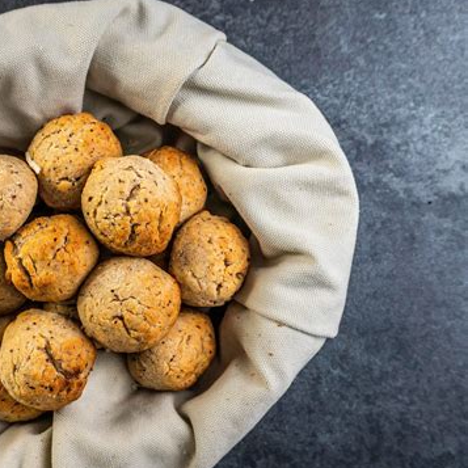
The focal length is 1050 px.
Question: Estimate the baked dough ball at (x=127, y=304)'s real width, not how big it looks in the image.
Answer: 1.8 in

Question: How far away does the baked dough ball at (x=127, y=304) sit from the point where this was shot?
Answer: 18.4 in

